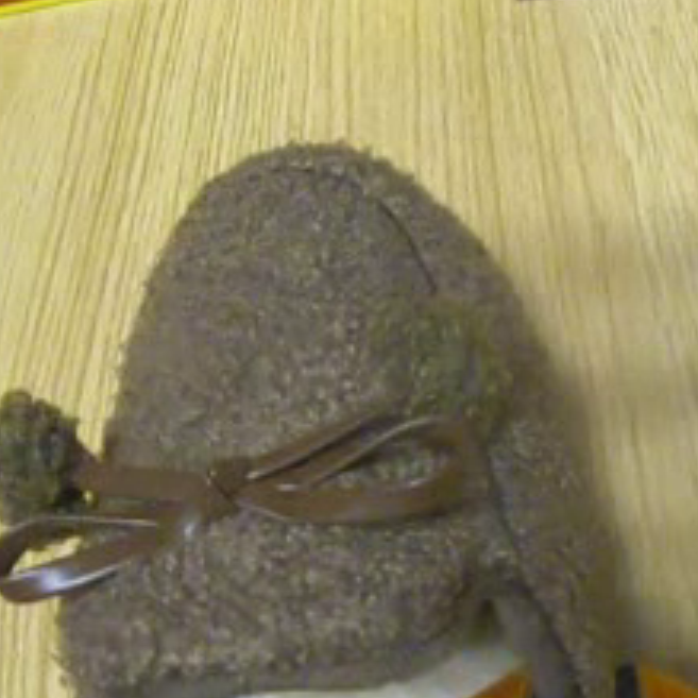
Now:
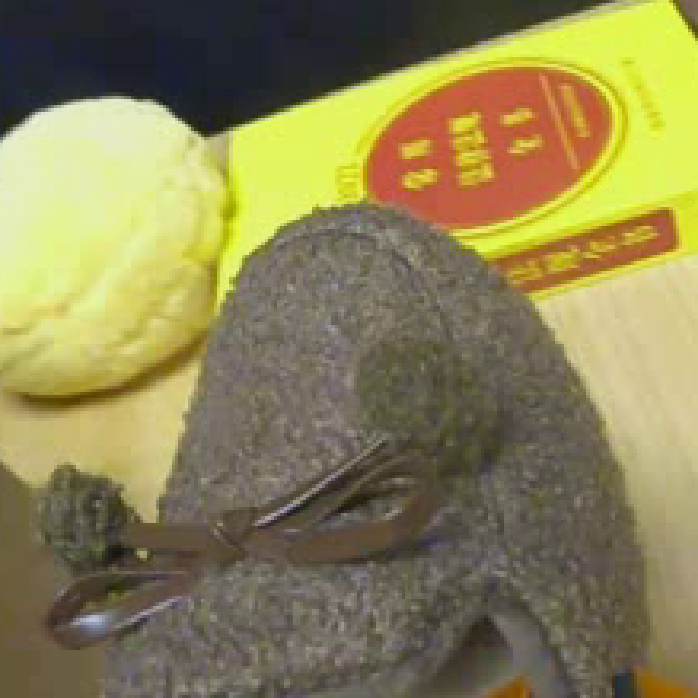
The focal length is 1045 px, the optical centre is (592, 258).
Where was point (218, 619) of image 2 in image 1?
moved
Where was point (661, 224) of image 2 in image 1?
out of view
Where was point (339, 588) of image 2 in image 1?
moved
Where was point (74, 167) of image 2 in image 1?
out of view
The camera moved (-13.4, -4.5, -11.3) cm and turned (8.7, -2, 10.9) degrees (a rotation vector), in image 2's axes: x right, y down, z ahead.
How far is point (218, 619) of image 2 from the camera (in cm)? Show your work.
In image 1: it moved, so can't triangulate
Estimated depth ≈ 13.4 cm
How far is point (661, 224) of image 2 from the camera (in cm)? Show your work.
In image 1: out of view, so can't triangulate
Estimated depth ≈ 46.1 cm
